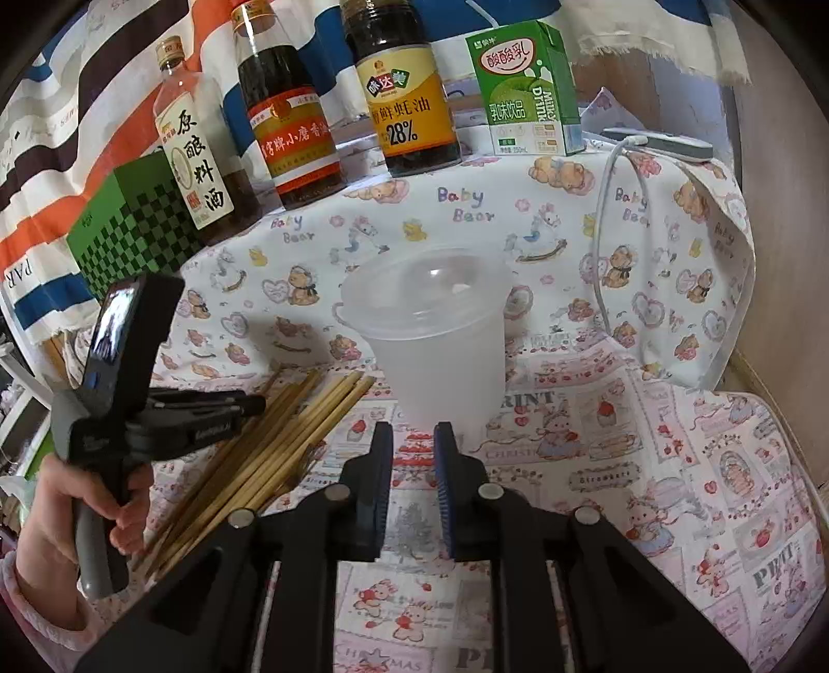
In image coordinates, must the green box @ <539, 108> move up or down to reach the translucent plastic cup?

Down

which way would the green box @ <539, 108> have to go, left or right, to be in the middle of the frame horizontally?

Left

